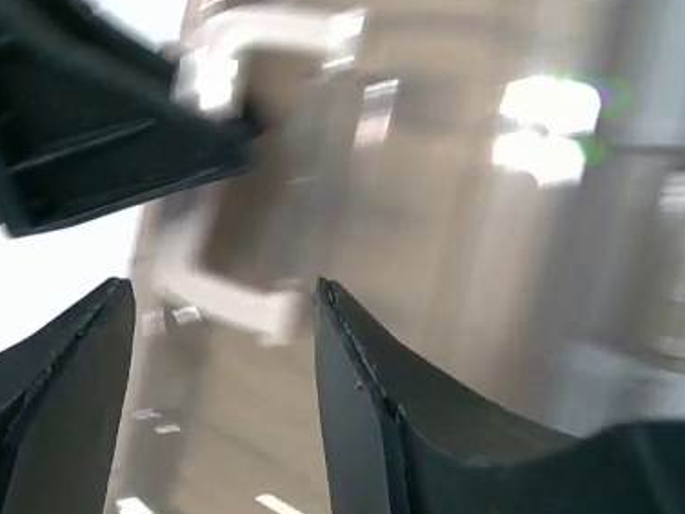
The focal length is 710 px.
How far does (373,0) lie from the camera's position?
0.340m

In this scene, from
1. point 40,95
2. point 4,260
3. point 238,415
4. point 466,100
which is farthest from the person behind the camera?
point 4,260

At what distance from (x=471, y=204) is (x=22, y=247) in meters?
0.557

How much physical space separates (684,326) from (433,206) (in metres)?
0.108

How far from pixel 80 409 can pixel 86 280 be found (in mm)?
588

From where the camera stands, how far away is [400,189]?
0.329 meters

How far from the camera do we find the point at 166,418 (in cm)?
41.0

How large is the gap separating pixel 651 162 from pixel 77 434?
26.4 centimetres

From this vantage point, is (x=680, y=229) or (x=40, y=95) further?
(x=680, y=229)

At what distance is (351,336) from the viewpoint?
11.2 cm

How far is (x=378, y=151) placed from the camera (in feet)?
1.101

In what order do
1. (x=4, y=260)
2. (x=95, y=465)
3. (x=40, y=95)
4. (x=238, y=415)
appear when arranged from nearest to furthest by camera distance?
(x=95, y=465) < (x=40, y=95) < (x=238, y=415) < (x=4, y=260)

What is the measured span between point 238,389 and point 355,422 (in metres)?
0.296

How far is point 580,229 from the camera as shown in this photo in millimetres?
304

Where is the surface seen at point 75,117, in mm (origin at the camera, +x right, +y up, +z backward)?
(-86, 45, -218)

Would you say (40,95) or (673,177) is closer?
(40,95)

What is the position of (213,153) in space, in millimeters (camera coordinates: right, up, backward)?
(-43, 35, -233)

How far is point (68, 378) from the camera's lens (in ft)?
0.308

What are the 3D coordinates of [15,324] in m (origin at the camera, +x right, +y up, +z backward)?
(-0.344, -0.072, -0.718)

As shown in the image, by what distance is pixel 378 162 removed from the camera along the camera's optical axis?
0.335 m

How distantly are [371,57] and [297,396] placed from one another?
171 mm

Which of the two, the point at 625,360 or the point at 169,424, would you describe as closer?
the point at 625,360

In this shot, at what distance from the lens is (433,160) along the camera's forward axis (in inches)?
12.72
